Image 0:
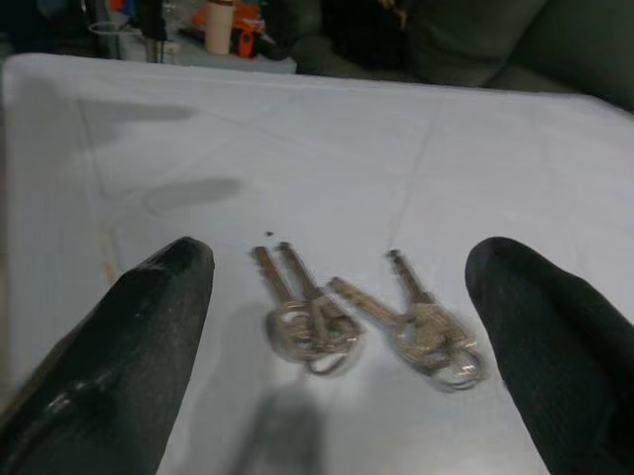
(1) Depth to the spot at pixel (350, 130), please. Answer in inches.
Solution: It's 12 in away.
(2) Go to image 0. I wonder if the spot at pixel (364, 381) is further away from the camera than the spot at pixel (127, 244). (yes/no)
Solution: no
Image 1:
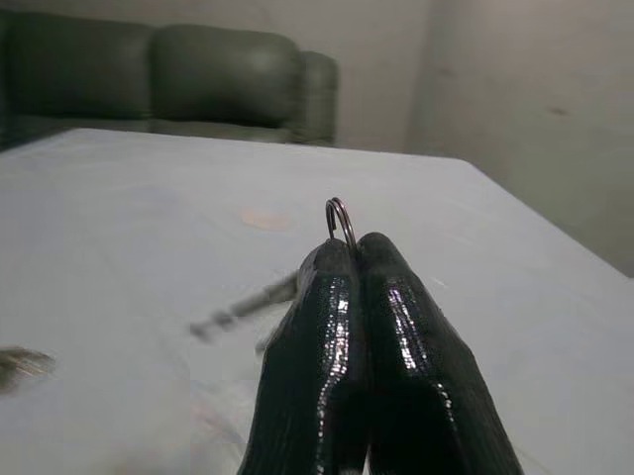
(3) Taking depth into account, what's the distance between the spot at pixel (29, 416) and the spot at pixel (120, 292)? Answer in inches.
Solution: approx 4 in
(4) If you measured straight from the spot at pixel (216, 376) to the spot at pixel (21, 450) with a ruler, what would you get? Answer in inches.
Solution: roughly 3 in
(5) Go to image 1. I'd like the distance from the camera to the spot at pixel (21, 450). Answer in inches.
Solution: 7 in, roughly.
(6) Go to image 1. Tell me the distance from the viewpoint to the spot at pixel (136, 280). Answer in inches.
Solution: The spot at pixel (136, 280) sits about 12 in away.
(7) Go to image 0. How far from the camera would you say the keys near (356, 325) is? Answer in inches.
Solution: It's roughly 6 in from the lens.
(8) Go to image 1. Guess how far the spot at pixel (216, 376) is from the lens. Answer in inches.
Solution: Its depth is about 9 in.
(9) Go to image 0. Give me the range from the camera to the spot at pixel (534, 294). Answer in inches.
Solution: I'd say 3 in.
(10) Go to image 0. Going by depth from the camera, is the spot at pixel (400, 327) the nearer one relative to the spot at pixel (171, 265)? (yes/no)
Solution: no
